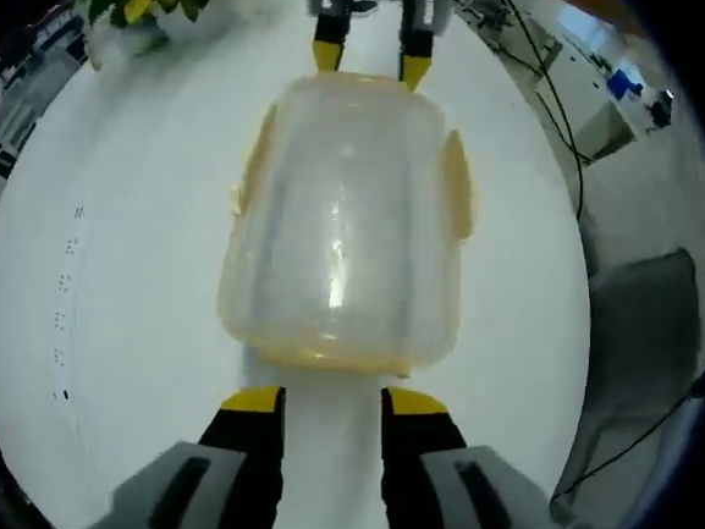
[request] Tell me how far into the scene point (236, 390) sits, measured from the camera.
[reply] 15.6 centimetres, roughly.
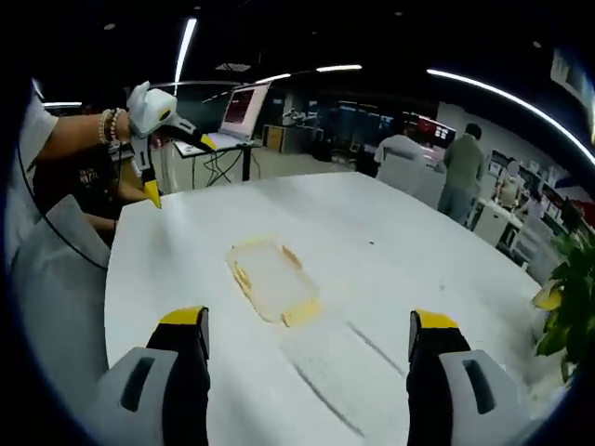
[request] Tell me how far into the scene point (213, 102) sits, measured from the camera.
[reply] 439.6 centimetres, roughly.
